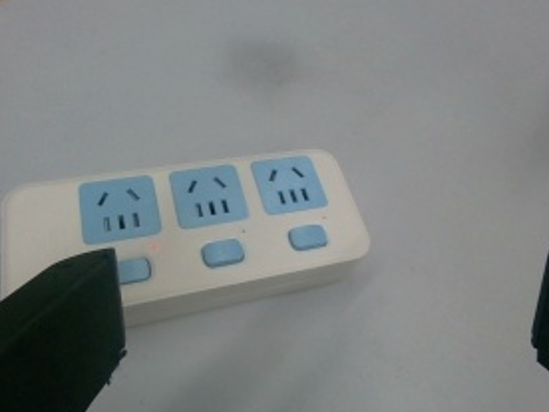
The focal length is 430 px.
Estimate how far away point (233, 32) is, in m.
0.324
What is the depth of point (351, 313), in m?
0.229
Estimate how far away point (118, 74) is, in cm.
28.4
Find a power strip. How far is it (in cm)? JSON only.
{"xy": [233, 229], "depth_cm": 20.6}
